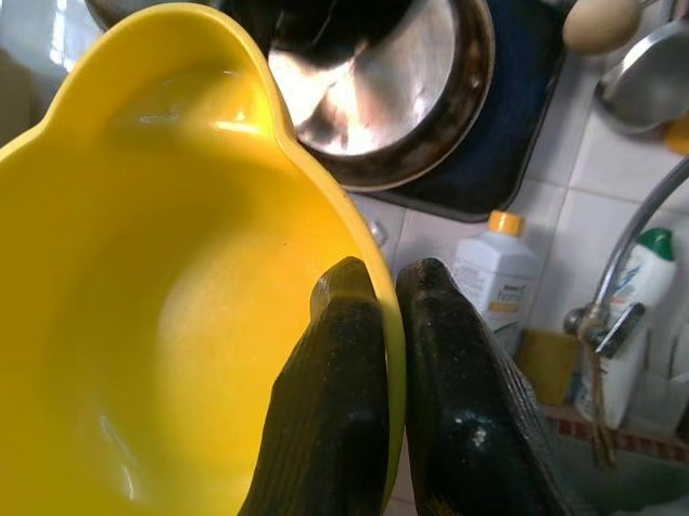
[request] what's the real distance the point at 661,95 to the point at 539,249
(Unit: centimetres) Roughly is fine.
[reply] Approximately 21cm.
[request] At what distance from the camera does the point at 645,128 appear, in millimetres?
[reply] Its depth is about 511mm.
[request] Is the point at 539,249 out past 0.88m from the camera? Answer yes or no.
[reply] no
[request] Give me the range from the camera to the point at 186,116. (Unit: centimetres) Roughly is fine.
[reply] Approximately 13cm.
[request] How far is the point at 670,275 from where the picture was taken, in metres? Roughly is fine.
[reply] The depth is 0.50m.
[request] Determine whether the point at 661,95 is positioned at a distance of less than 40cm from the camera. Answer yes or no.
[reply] no
